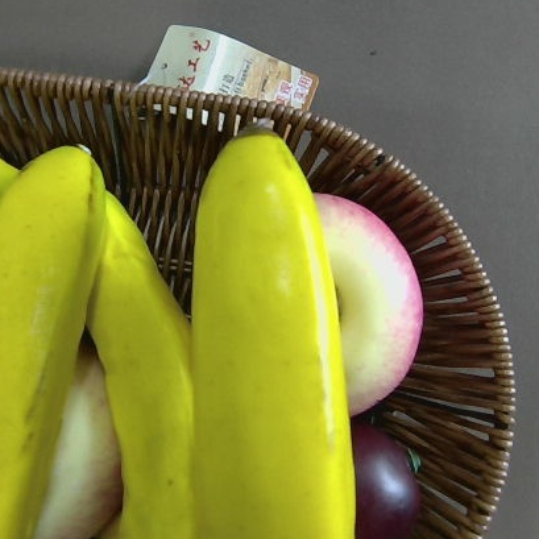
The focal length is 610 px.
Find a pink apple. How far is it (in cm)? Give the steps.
Pixel: (377, 282)
Endpoints: (362, 205), (391, 390)
Apparent span = sqrt((391 - 362)^2 + (390 - 205)^2) = 187 px
Real span ≈ 6.3 cm
Distance from the camera = focal length * real span / apparent span = 610 * 6.3 / 187 = 20.6 cm
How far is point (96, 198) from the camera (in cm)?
20.7
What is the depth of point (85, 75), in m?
0.277
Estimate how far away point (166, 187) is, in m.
0.263
